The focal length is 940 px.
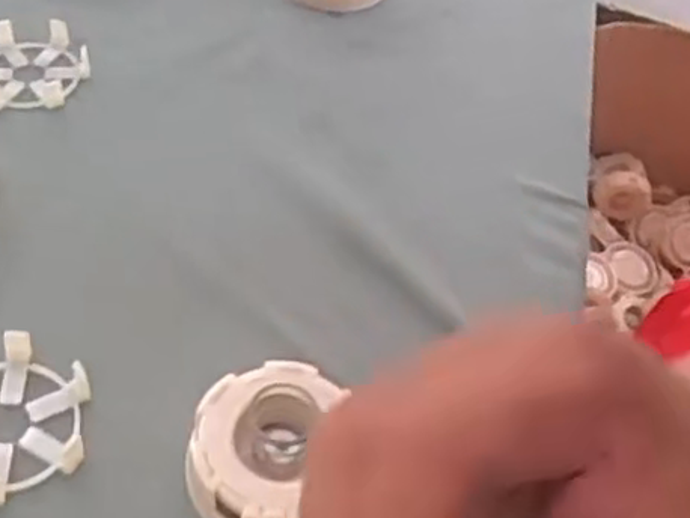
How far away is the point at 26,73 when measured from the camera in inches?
17.78

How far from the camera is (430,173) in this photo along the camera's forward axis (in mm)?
445

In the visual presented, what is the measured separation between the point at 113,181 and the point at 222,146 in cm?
5.5

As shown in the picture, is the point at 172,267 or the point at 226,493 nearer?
the point at 226,493

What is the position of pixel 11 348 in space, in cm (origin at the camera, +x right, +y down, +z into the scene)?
(-12.3, 3.3, 34.0)

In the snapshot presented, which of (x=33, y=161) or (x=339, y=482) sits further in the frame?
(x=33, y=161)

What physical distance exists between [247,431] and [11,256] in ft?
0.433

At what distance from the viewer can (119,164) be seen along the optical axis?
425 millimetres

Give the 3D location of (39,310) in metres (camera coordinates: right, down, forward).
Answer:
(-0.119, 0.021, 0.362)

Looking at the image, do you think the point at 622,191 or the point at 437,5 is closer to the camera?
the point at 437,5

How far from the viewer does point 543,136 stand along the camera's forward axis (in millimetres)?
465

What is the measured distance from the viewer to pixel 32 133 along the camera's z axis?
42.7 centimetres

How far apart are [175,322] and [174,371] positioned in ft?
0.076

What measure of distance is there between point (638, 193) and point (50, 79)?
2.787ft

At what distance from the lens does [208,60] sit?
19.13 inches

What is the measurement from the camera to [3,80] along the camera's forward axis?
44.5 cm

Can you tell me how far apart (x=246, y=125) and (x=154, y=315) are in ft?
0.399

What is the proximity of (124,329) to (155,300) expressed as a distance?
19 millimetres

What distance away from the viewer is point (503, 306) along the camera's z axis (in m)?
0.397

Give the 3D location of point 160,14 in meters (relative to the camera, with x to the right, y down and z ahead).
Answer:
(-0.100, -0.134, 0.501)

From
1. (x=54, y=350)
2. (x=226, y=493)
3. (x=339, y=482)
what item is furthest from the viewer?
(x=54, y=350)

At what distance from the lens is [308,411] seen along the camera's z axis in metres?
0.327

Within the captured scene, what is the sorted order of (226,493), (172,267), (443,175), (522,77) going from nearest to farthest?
(226,493) < (172,267) < (443,175) < (522,77)
